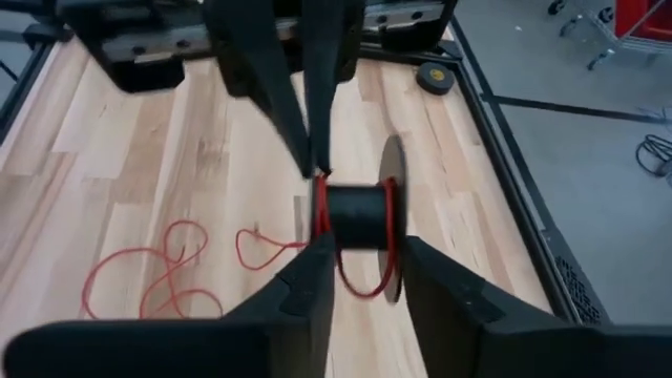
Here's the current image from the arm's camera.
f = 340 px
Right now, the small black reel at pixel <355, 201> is 0.022 m from the gripper tips.
